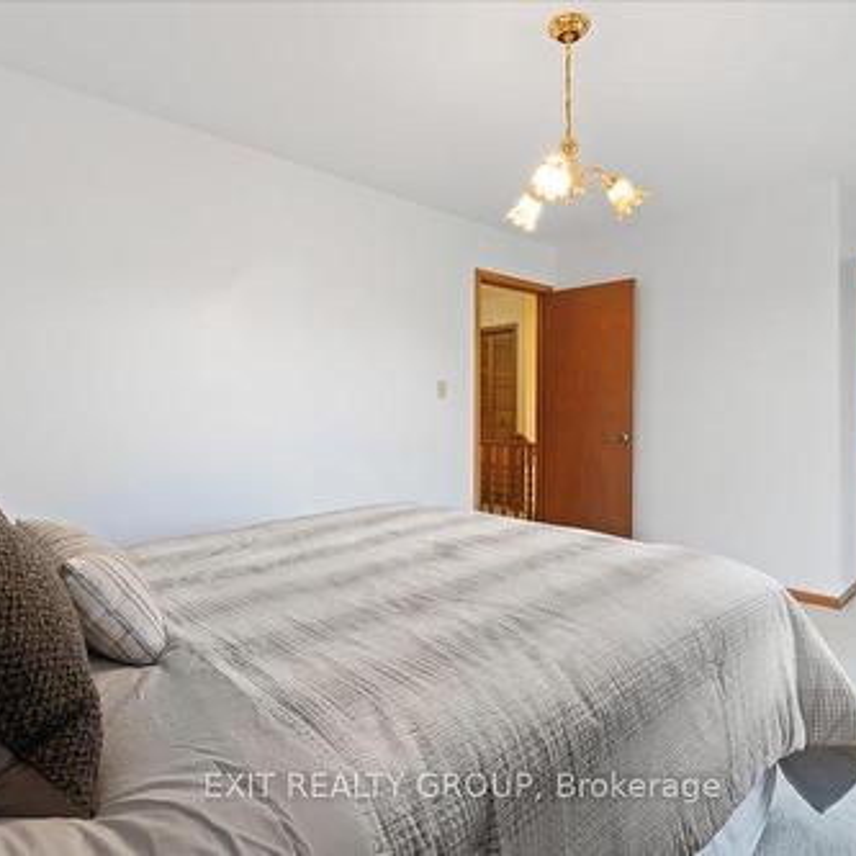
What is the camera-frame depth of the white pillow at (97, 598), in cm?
108.3
